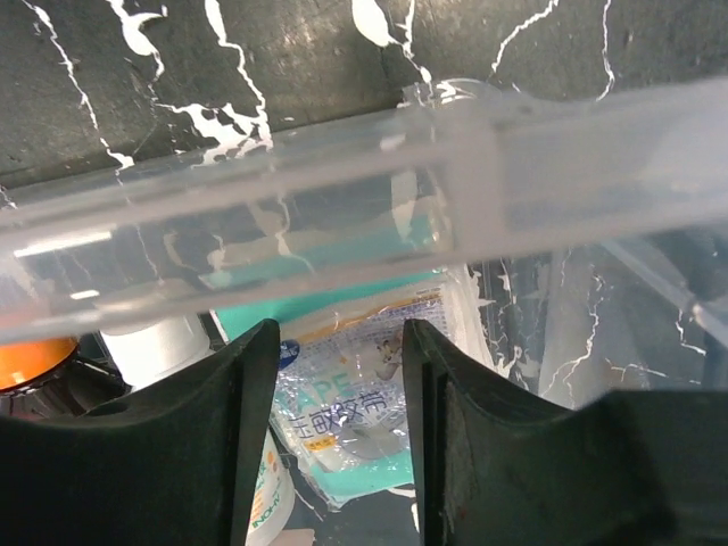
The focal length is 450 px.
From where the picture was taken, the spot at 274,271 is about 14.3 cm away.
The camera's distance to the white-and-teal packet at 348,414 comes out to 15.6 cm.
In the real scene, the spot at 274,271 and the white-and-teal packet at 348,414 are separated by 5.7 cm, point to point.
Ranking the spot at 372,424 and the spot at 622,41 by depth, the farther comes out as the spot at 372,424.
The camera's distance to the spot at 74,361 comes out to 15.5 cm.
